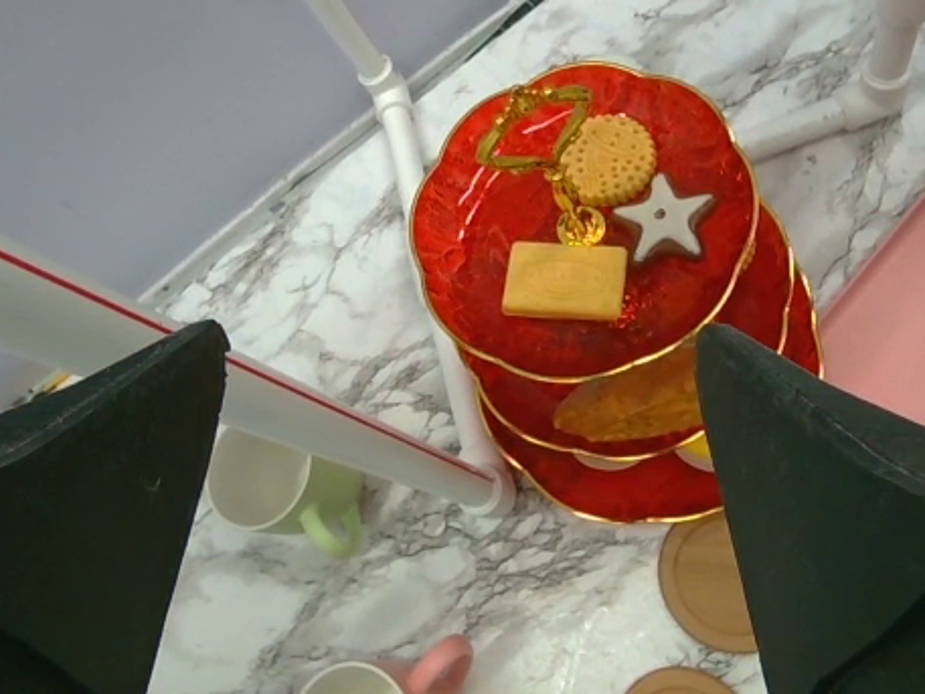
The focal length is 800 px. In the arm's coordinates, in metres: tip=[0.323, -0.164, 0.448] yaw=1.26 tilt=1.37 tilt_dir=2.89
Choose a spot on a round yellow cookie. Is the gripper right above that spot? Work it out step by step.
Round yellow cookie: at (612, 158)
Where the gripper would land: (681, 561)
Error right in the image ≈ 0.007 m, after correcting for the viewing angle (in raw pixels, the point is left of the landing spot)
Error up in the image ≈ 0.160 m
Image right, in the arm's axes = (cos(yaw), sin(yaw)) = (cos(1.26), sin(1.26)) = (0.306, 0.952)
Image up, in the arm's axes = (-sin(yaw), cos(yaw)) = (-0.952, 0.306)
Move = error right · image right + error up · image up = 0.007 · (0.306, 0.952) + 0.160 · (-0.952, 0.306) = (-0.150, 0.056) m
New position = tip + move = (0.323, -0.164) + (-0.150, 0.056) = (0.173, -0.108) m
Distance to move = √((-0.150)² + 0.056²) = 0.160 m
Lined up (within 0.02 m)? 0.160 ≥ 0.02, so no
